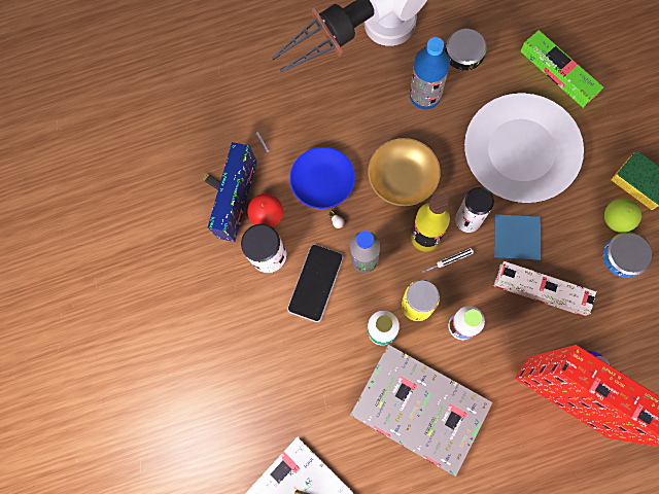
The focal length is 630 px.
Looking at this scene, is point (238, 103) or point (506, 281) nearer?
point (506, 281)

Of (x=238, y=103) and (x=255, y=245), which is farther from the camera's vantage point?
(x=238, y=103)

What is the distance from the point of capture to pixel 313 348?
123.8 centimetres

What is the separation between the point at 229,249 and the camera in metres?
1.294

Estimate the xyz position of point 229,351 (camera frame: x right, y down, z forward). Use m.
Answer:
(-0.198, 0.206, 1.245)

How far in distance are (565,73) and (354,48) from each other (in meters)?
0.446

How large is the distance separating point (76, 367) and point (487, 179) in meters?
0.905

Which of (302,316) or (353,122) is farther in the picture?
(353,122)

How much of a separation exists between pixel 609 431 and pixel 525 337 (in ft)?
0.718

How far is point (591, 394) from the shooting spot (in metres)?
0.930

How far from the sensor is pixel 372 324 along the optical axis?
1149 mm

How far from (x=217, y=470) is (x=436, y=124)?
82.2cm

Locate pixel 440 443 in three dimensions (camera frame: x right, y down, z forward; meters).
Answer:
(0.205, 0.363, 1.171)

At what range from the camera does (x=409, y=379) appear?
120.1 centimetres

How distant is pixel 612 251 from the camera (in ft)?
3.990

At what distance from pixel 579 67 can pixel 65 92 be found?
110.4 cm

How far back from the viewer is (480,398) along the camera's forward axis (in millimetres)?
1185

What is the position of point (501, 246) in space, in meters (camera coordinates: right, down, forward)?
(0.344, -0.001, 1.261)

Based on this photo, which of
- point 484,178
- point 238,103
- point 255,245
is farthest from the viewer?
point 238,103

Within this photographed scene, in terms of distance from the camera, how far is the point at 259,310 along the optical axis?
49.65 inches

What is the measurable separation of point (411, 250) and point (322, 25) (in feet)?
1.524

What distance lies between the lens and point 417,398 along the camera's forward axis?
1.191 metres

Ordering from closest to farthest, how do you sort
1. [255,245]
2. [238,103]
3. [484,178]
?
[255,245]
[484,178]
[238,103]
